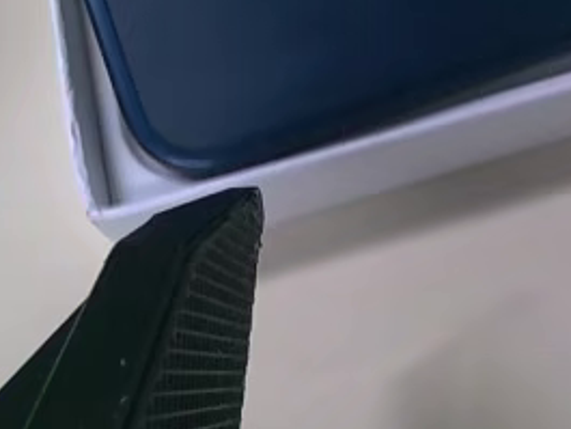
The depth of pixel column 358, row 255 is 13.9 cm.
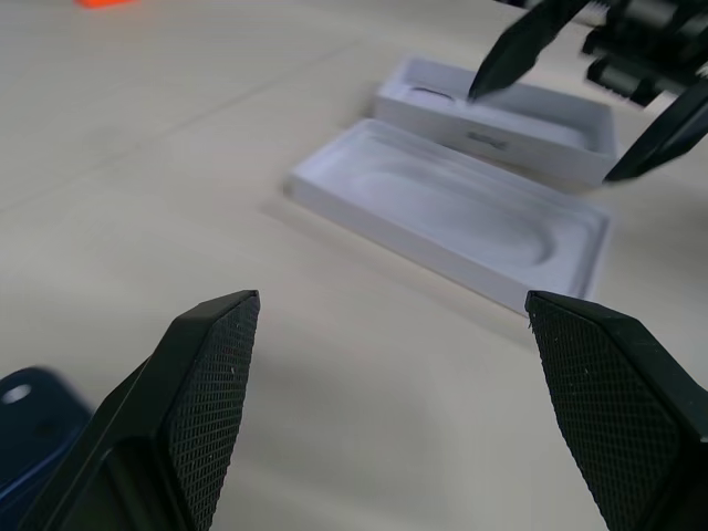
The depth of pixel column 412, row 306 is 21.3 cm.
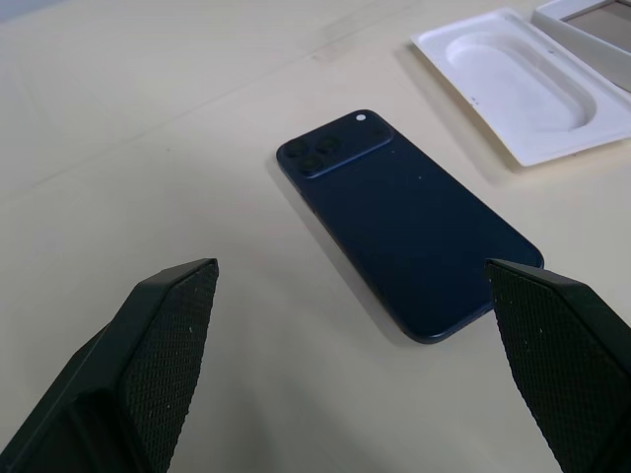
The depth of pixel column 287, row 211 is 21.4 cm.
